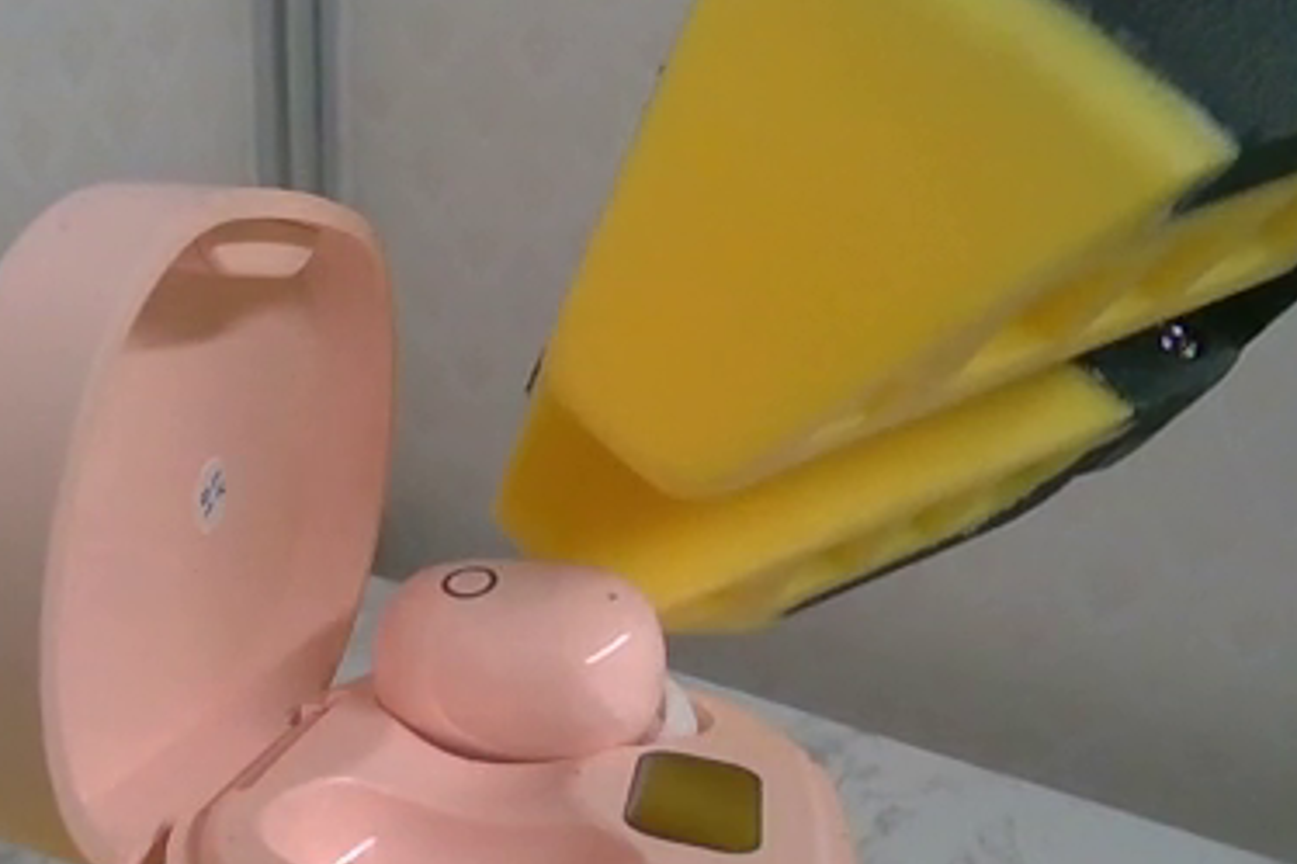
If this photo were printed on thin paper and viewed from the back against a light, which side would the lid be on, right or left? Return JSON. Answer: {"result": "right"}
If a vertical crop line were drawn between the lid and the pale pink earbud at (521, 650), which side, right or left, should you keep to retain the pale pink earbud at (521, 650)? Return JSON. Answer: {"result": "right"}
